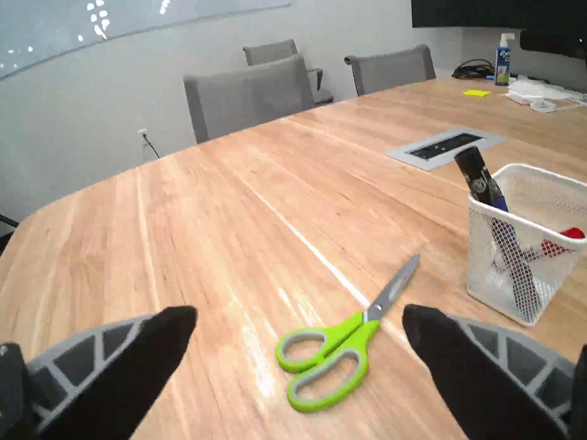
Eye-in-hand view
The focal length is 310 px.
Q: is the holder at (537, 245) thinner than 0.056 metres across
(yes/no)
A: No.
